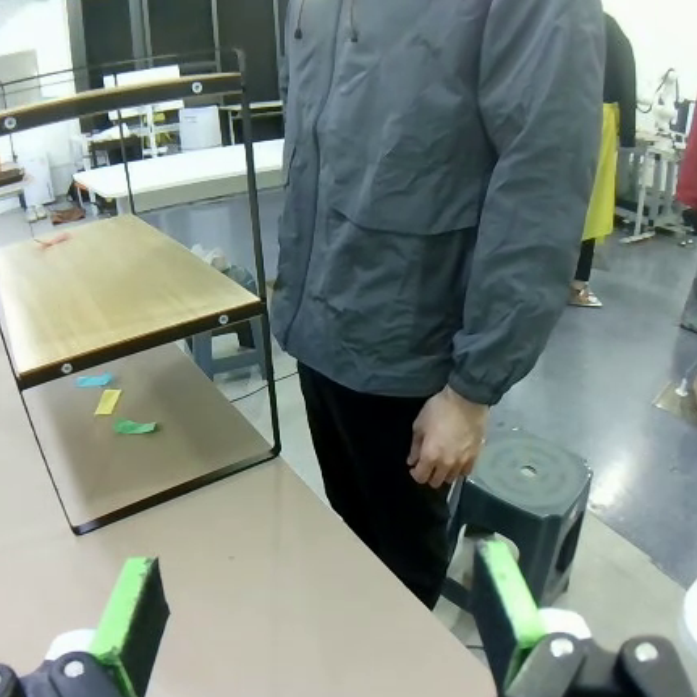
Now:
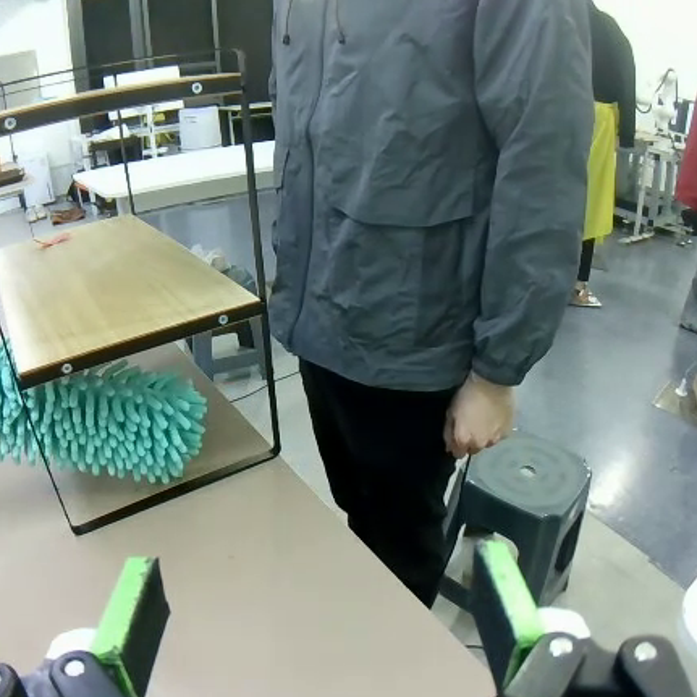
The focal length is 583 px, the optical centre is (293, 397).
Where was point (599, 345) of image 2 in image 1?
[599, 345]
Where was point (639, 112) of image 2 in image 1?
[640, 112]
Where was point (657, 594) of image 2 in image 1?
[658, 594]
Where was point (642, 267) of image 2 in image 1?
[643, 267]
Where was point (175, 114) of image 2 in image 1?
[175, 113]
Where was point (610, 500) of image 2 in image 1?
[610, 500]
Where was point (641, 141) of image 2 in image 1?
[641, 141]
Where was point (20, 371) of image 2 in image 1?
[19, 370]
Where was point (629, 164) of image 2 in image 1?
[630, 163]
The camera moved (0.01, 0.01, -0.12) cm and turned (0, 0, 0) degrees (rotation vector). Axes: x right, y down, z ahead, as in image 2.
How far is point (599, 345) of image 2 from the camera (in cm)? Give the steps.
Match in image 1: (599, 345)
Lens distortion: too large to triangulate
Depth by eye: about 230.8 cm
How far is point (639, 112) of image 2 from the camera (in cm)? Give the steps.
Match in image 1: (640, 112)
Lens distortion: too large to triangulate
Depth by eye: about 336.0 cm
